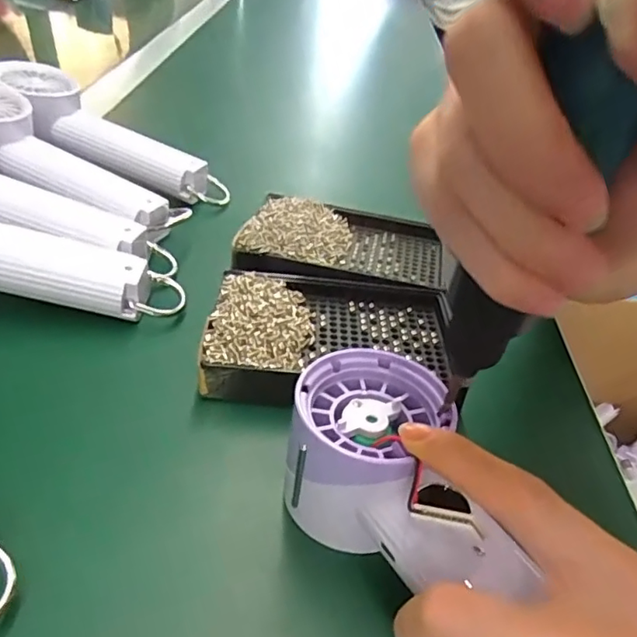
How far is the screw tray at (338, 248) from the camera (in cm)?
37.9
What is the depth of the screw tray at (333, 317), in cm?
31.2
